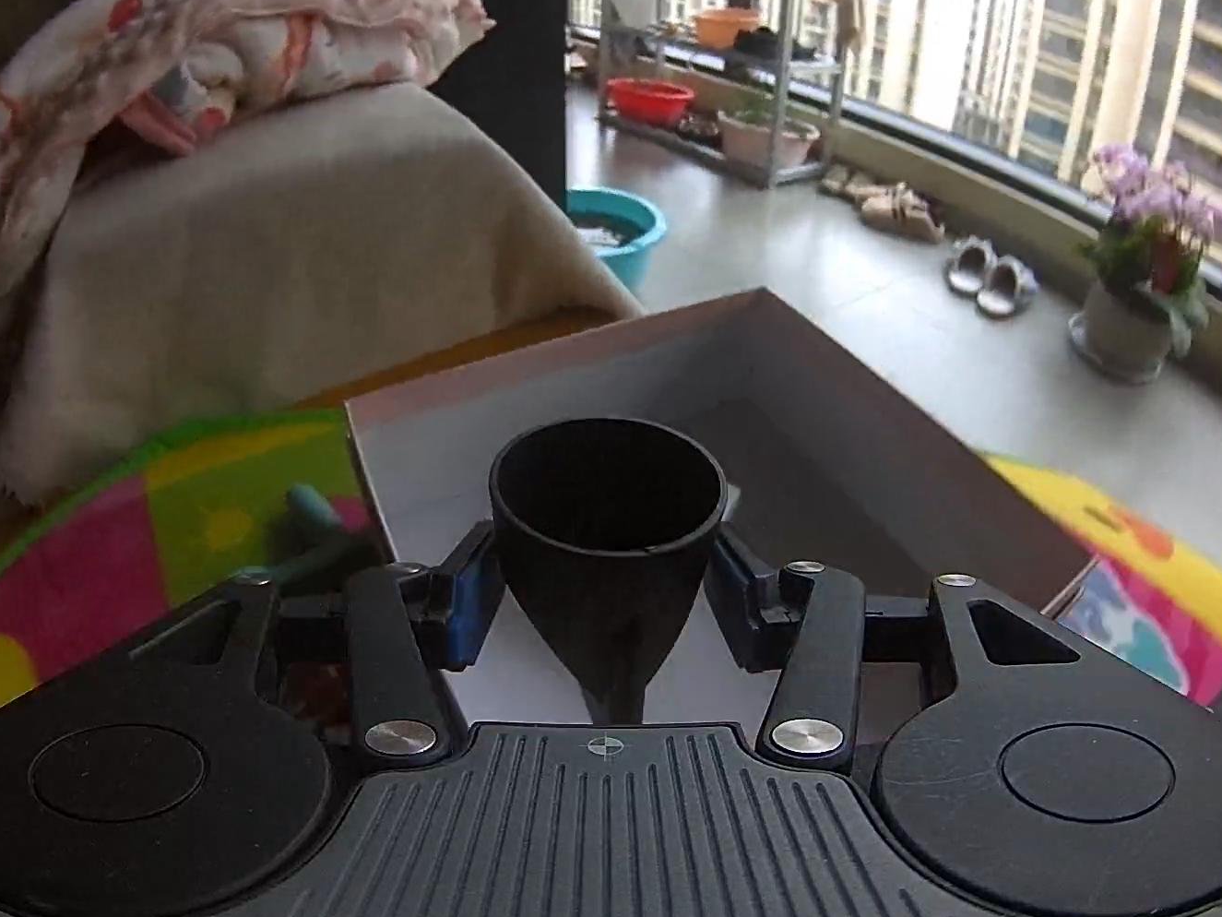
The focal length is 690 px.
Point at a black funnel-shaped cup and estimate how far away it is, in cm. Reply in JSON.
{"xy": [608, 512], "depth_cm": 14.4}
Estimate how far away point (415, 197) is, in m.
0.341
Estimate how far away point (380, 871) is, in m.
0.043
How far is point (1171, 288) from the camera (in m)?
1.154
